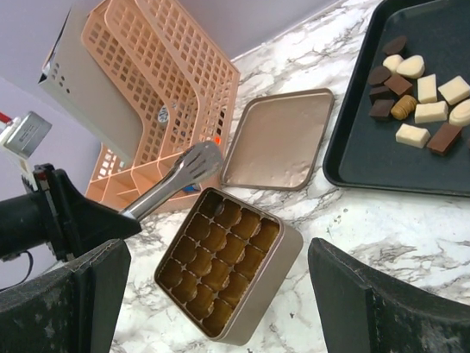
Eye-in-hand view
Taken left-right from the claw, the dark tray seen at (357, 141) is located 19 cm right.
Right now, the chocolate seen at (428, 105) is 41 cm from the gripper tips.
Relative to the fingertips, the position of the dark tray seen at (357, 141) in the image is higher.
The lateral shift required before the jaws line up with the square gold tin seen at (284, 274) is 8 cm right.
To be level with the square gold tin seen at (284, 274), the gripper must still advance 15 cm.
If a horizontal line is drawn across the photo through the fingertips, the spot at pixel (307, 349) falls below it.
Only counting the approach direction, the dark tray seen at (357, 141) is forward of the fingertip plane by 30 cm.
